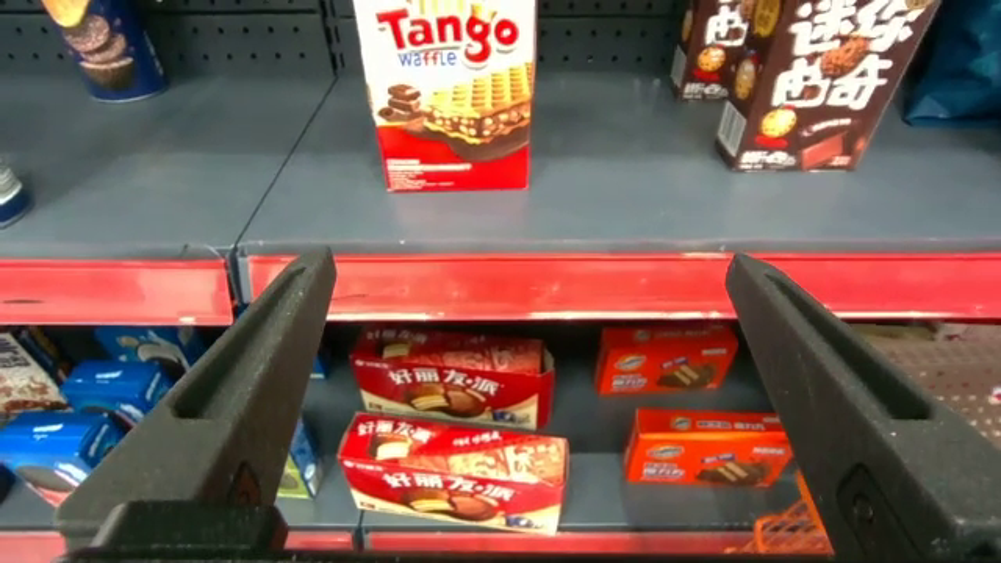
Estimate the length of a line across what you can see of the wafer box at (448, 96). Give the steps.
Physical size ≈ 9.0 cm
Edges: (368, 96), (532, 96)
Size in pixels = 532 - 368 = 164 px
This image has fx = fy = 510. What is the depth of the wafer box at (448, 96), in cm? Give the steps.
Distance = focal length · physical size / size in pixels = 510 · 9.0 / 164 = 28.0 cm
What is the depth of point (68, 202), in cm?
31.7
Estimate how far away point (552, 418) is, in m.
0.595
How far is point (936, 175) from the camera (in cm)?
33.5
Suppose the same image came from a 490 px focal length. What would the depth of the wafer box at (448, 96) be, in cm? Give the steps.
Distance = focal length · physical size / size in pixels = 490 · 9.0 / 164 = 26.9 cm
